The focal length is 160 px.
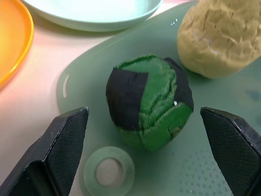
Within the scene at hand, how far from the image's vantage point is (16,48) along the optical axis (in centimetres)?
14.5

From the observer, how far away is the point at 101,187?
0.100 metres

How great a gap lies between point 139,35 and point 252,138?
0.521ft

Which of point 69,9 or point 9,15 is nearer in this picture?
point 9,15

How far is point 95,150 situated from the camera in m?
0.112

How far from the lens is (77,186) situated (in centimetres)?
10.0

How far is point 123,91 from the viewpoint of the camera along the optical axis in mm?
87

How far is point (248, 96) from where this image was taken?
0.158m

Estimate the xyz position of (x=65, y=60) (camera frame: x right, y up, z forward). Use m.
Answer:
(-0.063, 0.036, 0.156)

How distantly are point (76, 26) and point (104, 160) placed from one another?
13.6 centimetres

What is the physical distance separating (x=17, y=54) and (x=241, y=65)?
7.44 inches

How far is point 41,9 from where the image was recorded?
0.156 metres

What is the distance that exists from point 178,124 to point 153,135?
0.60 inches

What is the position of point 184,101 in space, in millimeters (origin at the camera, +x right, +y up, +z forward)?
(29, -2, 87)

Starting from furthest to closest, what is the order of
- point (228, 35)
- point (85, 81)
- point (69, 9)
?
point (69, 9) > point (85, 81) > point (228, 35)

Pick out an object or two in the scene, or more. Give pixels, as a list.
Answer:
- small round ring (109, 173)

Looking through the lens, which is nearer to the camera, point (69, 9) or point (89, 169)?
point (89, 169)

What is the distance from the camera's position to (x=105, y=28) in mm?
172
